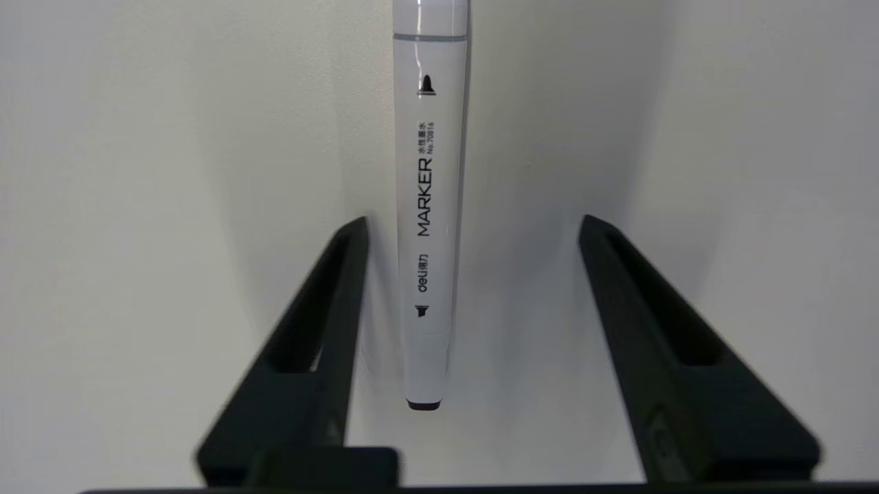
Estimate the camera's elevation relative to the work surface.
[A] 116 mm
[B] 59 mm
[A]
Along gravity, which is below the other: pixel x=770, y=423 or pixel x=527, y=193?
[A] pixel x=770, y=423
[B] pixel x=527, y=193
[B]
